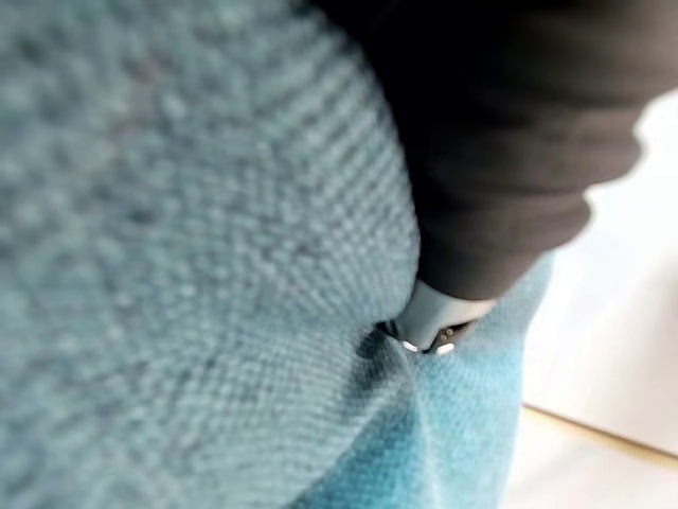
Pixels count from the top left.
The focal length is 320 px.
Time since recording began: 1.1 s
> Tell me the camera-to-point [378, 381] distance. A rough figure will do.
about 8 centimeters
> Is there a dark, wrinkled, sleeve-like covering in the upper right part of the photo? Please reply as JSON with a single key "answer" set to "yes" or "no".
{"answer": "yes"}
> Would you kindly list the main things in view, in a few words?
Teal woven material, dark sleeve-like covering, pale surface
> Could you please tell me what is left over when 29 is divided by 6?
A remainder of 5
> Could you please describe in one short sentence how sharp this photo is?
The photo is quite blurry, especially towards the left side.
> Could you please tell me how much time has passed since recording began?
1.1 s
